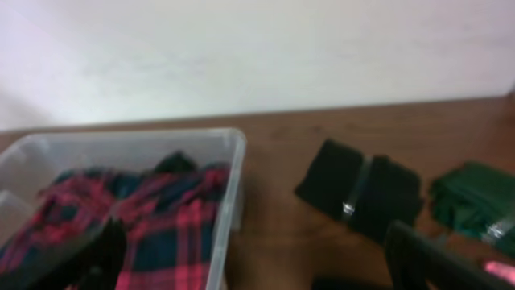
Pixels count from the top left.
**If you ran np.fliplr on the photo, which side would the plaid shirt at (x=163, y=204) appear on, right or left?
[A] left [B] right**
[B]

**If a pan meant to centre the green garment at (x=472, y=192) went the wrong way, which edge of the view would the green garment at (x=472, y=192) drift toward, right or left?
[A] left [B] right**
[B]

